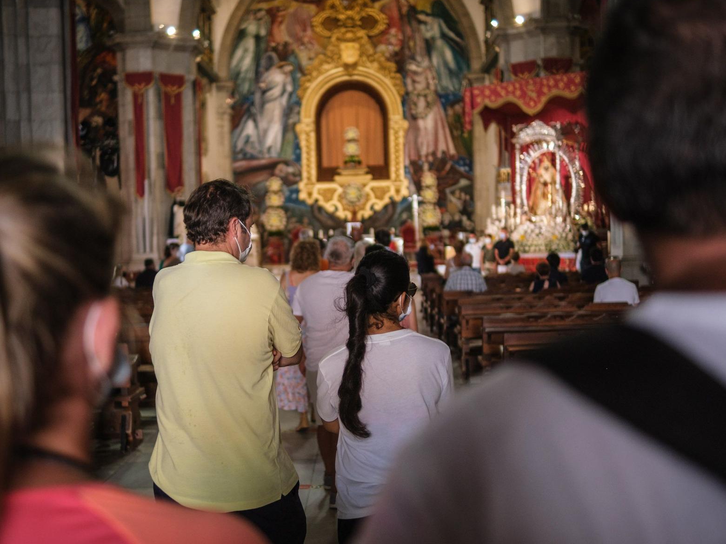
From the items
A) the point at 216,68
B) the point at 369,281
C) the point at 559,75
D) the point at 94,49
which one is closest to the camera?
the point at 369,281

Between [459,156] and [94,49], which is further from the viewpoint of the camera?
[459,156]

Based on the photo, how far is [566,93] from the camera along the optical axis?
14.9 metres

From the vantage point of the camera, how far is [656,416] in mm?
716

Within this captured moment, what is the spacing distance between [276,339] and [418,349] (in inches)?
21.0

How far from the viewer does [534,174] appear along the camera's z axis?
57.8 feet

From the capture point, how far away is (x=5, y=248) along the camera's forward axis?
0.90 meters

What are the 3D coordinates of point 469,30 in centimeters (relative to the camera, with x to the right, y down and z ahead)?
(356, -811, 2775)

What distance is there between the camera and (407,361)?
9.77 feet

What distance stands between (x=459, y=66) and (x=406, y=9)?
2.93 m

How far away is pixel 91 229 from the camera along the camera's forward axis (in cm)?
100

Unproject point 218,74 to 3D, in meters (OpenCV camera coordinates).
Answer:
(-4.88, -6.68, 27.63)

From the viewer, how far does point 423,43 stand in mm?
29456

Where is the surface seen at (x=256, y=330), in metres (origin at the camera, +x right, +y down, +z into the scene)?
(-0.36, 0.19, 2.73)

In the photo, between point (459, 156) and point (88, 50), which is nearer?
point (88, 50)

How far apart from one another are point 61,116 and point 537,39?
1191cm

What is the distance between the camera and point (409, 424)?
295 centimetres

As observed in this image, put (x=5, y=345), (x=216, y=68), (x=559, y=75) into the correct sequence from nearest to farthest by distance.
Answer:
1. (x=5, y=345)
2. (x=559, y=75)
3. (x=216, y=68)

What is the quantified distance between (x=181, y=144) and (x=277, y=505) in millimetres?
17492

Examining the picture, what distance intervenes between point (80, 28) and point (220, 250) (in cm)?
2167

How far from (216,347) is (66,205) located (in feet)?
5.72

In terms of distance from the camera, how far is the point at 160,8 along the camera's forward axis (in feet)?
66.3

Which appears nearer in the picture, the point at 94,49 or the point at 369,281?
the point at 369,281
